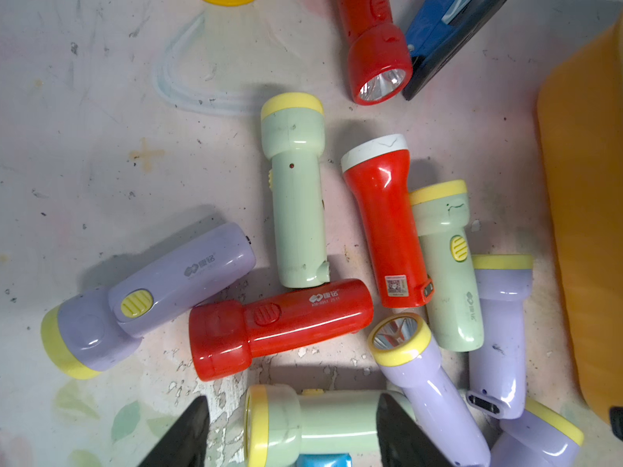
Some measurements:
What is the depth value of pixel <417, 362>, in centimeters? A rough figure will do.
18 centimeters
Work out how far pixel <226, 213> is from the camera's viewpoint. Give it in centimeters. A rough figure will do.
20 centimeters
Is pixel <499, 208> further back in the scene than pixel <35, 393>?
Yep
